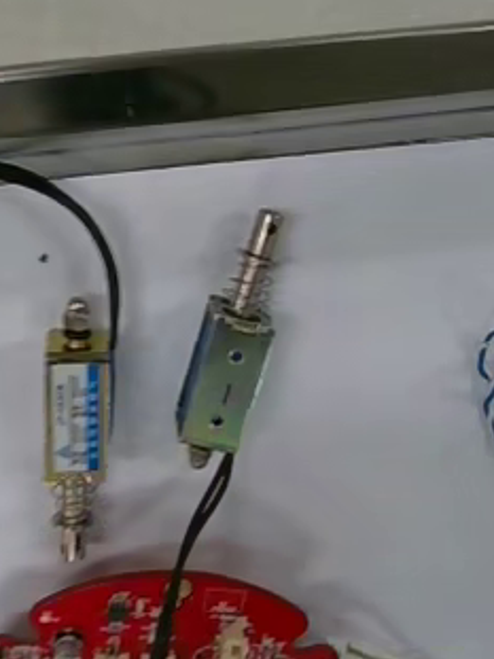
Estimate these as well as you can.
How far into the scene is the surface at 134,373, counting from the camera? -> It's 18.7 cm away.
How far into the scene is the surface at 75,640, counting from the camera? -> It's 19.1 cm away.
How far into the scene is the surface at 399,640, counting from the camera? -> It's 22.5 cm away.
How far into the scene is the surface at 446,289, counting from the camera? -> It's 19.3 cm away.
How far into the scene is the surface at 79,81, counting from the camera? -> It's 13.6 cm away.
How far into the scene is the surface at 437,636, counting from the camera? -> It's 22.7 cm away.
